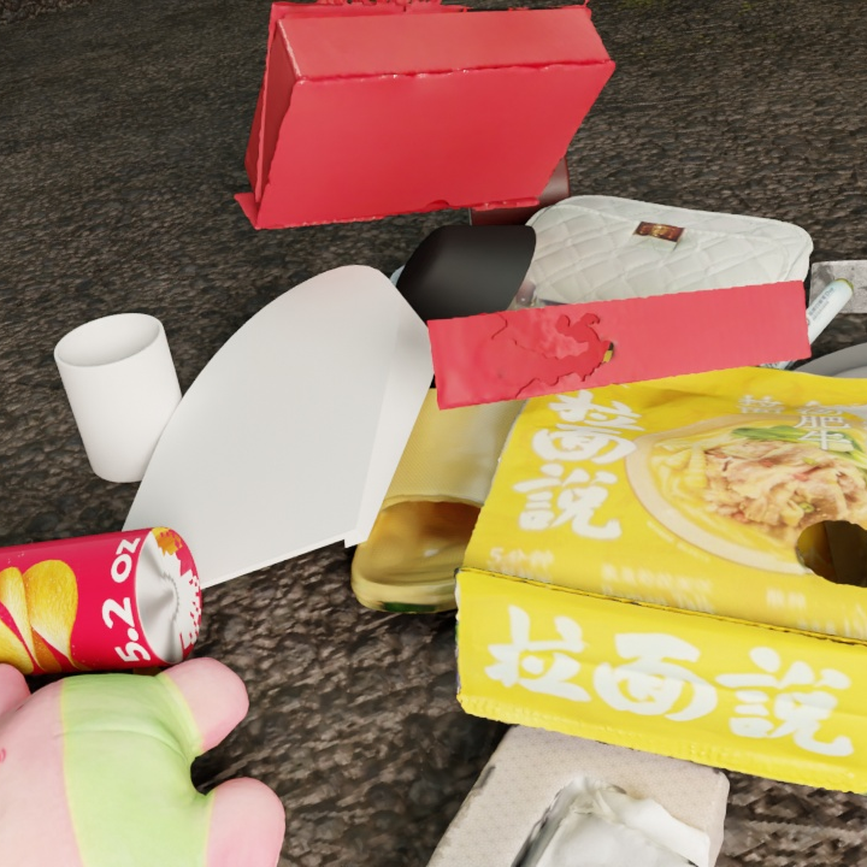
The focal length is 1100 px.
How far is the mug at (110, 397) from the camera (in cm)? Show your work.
Edge pixels: (87, 322), (140, 480)
Real span ≈ 11.6 cm
Apparent span = sqrt((140 - 87)^2 + (480 - 322)^2) = 167 px
Depth = focal length * real span / apparent span = 1100 * 11.6 / 167 = 76.4 cm
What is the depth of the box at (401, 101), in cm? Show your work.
Edge pixels: (255, 109), (590, 109)
Real span ≈ 24.4 cm
Apparent span = 590 - 255 = 335 px
Depth = focal length * real span / apparent span = 1100 * 24.4 / 335 = 80.1 cm
